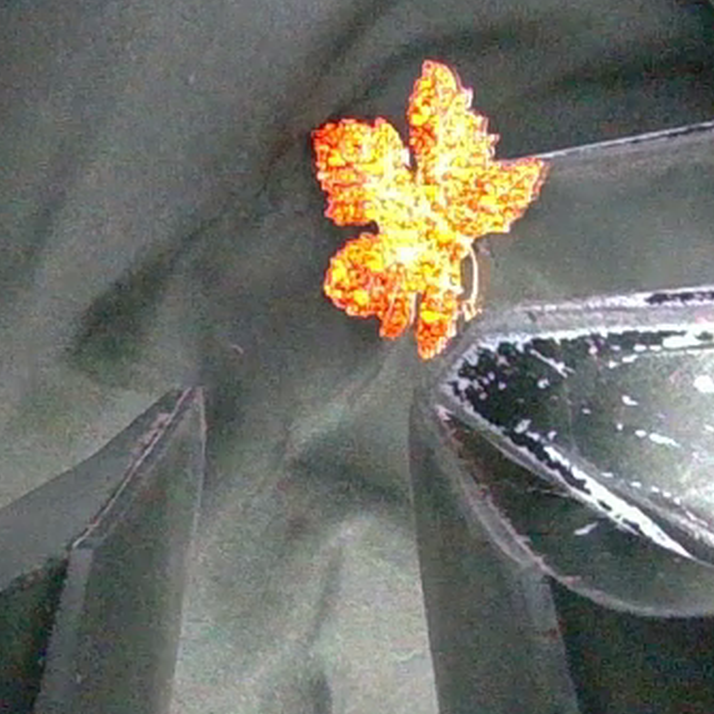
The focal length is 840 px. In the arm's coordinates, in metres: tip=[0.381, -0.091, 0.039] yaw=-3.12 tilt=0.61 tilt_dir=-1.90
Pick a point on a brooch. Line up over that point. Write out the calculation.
Brooch: pixel (423, 207)
Going straight down, the gripper lands at: (285, 380)
Offset right in the picture ~ 0.023 m
Offset up in the picture ~ 0.036 m
Picture right, in the arm's axes = (cos(yaw), sin(yaw)) = (cos(-3.12), sin(-3.12)) = (-1.000, -0.022)
Picture up, in the arm's axes = (-sin(yaw), cos(yaw)) = (0.022, -1.000)
Move = offset right * picture right + offset up * picture up = 0.023 * (-1.000, -0.022) + 0.036 * (0.022, -1.000) = (-0.022, -0.037) m
New position = tip + move = (0.381, -0.091) + (-0.022, -0.037) = (0.359, -0.128) m
Length of the move = sqrt((-0.022)**2 + (-0.037)**2) = 0.043 m
Lined up to begin with (within 0.02 m)? 0.043 >= 0.02, so no
